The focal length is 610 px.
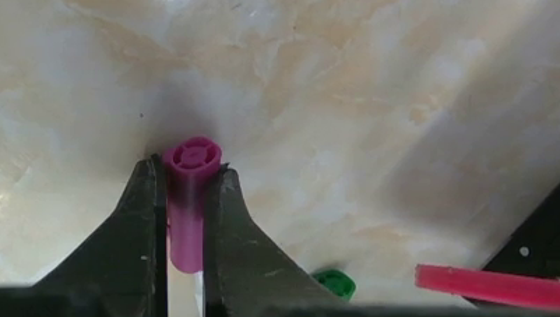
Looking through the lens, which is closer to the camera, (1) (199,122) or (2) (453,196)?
(1) (199,122)

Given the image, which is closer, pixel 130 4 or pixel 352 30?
pixel 130 4

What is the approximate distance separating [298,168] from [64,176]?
2.47 inches

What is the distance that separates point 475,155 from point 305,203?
0.178ft

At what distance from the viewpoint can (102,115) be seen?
135 millimetres

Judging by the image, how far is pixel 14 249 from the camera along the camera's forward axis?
152mm

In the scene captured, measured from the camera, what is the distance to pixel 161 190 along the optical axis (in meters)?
0.13

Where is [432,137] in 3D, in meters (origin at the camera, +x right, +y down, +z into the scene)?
(0.042, -0.006, 0.179)

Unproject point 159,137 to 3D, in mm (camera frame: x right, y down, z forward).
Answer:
(-30, -5, 145)

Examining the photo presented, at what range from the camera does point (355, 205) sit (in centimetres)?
18.8

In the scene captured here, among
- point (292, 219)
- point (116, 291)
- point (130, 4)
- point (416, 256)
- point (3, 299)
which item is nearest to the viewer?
point (3, 299)

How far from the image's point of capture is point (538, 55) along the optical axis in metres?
0.17

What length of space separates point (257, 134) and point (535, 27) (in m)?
0.08

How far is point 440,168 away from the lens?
190mm

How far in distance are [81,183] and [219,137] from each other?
36mm

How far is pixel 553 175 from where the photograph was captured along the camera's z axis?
0.21 m

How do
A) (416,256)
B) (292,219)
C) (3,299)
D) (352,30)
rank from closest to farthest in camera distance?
1. (3,299)
2. (352,30)
3. (292,219)
4. (416,256)

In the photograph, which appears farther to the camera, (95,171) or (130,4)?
(95,171)

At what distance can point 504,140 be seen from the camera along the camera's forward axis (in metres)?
0.19

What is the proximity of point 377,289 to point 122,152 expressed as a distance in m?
0.12

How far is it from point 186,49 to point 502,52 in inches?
3.38

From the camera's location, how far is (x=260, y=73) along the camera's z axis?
0.14 meters

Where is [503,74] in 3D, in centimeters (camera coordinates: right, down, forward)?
(5.9, -2.3, 17.2)
